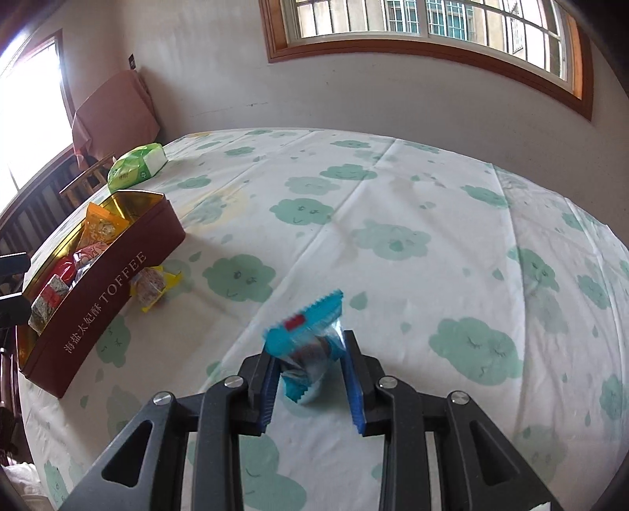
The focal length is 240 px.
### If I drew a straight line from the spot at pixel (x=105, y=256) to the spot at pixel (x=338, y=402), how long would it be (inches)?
Roughly 8.1 inches in a straight line.

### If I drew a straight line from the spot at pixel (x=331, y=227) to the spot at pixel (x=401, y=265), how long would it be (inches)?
Roughly 2.8 inches in a straight line.

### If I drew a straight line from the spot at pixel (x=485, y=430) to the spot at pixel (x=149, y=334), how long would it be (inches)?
Roughly 8.1 inches in a straight line.

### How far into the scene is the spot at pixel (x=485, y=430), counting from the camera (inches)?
About 1.7 inches from the camera.

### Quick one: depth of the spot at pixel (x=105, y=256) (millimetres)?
Approximately 148 millimetres.

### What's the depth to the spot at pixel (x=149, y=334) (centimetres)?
15.3 centimetres from the camera.

